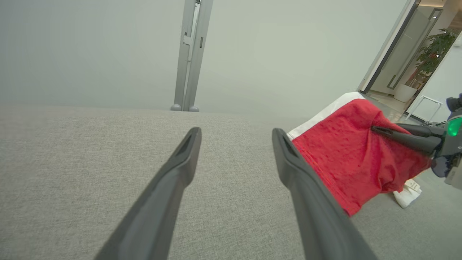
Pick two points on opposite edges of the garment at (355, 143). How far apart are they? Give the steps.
Actual size: about 14.2 cm
Edge pixels: (334, 112), (388, 191)
Size in pixels = sqrt((388 - 334)^2 + (191 - 112)^2) = 96 px
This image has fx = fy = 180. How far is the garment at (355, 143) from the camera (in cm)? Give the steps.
Depth = focal length * actual size / size in pixels = 180 * 14.2 / 96 = 26.6 cm
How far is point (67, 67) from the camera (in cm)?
51.1
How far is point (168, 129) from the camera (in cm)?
32.1
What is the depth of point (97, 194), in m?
0.183
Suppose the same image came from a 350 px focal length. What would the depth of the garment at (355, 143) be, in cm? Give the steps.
Depth = focal length * actual size / size in pixels = 350 * 14.2 / 96 = 51.8 cm
